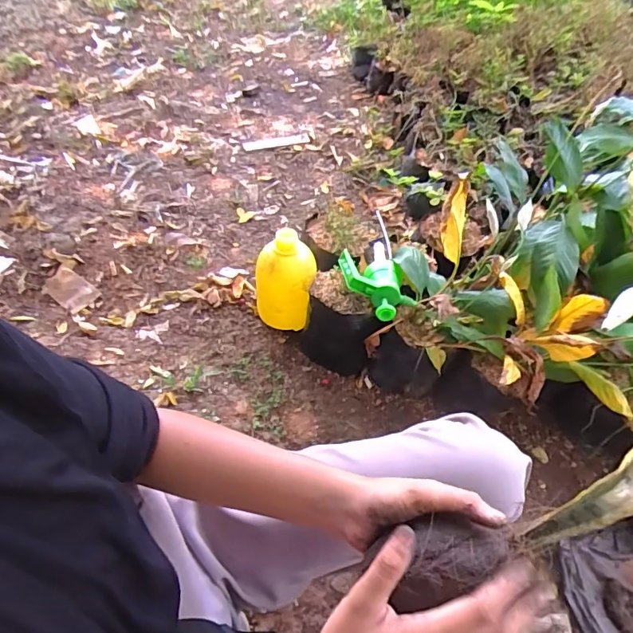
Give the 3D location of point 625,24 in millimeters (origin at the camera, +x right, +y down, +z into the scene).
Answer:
(944, -892, 1448)

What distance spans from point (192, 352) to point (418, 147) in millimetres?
898

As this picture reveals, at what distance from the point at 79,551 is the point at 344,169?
1.347 meters

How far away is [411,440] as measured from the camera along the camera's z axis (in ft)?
1.592

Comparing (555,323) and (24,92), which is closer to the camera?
(555,323)

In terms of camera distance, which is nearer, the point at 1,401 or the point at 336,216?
the point at 1,401

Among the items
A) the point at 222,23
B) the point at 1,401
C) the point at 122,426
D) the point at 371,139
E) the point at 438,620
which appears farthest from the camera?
the point at 222,23

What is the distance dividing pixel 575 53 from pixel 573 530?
1612 millimetres

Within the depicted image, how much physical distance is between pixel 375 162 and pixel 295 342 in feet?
2.368

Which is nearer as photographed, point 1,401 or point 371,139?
point 1,401

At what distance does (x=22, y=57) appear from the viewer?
1.944m

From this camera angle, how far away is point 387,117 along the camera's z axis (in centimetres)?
159.5

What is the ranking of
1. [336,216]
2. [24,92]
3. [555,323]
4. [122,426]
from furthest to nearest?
[24,92] > [336,216] > [555,323] > [122,426]

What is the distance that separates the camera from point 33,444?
24.6 cm

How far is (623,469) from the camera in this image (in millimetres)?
308

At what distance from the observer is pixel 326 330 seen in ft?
3.121

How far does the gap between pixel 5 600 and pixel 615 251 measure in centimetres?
93.8

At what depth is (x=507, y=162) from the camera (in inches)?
35.32

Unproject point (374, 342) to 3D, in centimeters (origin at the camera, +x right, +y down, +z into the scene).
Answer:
(11.0, 4.9, 90.4)

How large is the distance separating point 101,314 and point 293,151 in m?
0.808

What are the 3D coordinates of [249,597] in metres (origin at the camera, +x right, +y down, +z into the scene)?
(-0.070, 0.290, 0.490)

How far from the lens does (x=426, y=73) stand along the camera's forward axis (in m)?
1.482

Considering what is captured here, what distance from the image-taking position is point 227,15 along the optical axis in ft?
7.437
